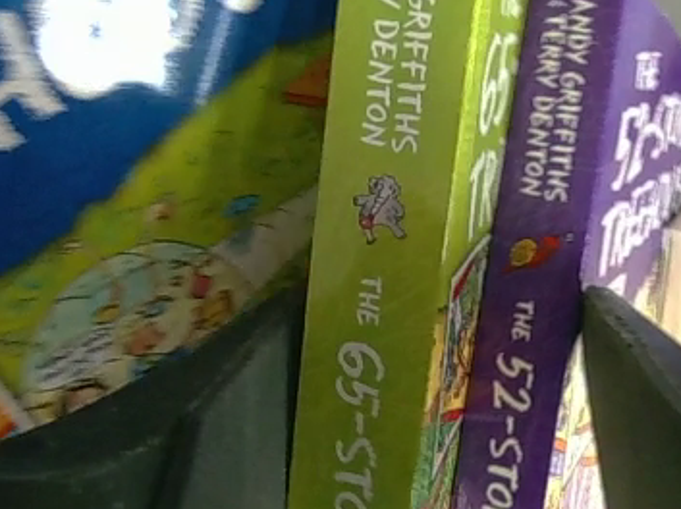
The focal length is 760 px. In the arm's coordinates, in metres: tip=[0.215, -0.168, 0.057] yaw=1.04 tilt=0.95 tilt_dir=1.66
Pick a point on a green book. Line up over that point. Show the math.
Green book: at (390, 321)
Spot straight below the gripper: (443, 304)
Offset right in the image ≈ -0.026 m
Offset up in the image ≈ 0.013 m (measured in the arm's xy plane; from this camera angle, the point appears below the landing spot)
Image right, in the arm's axes = (cos(yaw), sin(yaw)) = (cos(1.04), sin(1.04)) = (0.506, 0.862)
Image up, in the arm's axes = (-sin(yaw), cos(yaw)) = (-0.862, 0.506)
Move = offset right · image right + offset up · image up = -0.026 · (0.506, 0.862) + 0.013 · (-0.862, 0.506) = (-0.024, -0.016) m
New position = tip + move = (0.215, -0.168) + (-0.024, -0.016) = (0.191, -0.184) m
Distance to move = √((-0.024)² + (-0.016)²) = 0.029 m
Lined up to begin with (within 0.02 m)? 0.029 ≥ 0.02, so no
